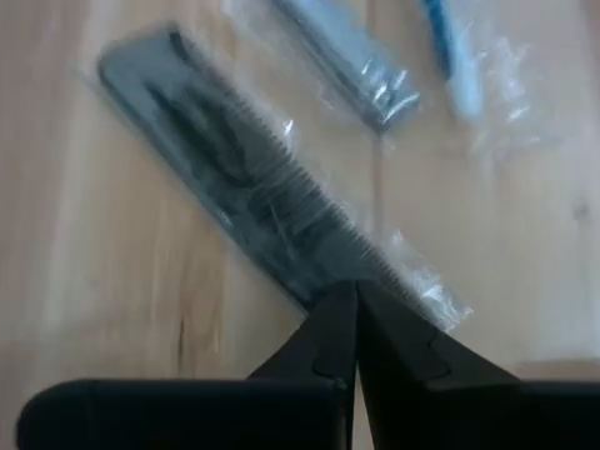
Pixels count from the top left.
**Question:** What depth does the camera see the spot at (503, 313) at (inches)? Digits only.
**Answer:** 4.9

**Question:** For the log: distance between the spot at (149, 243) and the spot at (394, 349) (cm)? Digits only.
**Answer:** 7.4

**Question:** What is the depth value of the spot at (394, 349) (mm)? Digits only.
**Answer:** 67

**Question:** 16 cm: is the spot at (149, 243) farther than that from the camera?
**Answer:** No

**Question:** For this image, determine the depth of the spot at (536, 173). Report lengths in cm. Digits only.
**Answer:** 13.8

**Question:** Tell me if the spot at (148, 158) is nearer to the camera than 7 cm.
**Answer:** No

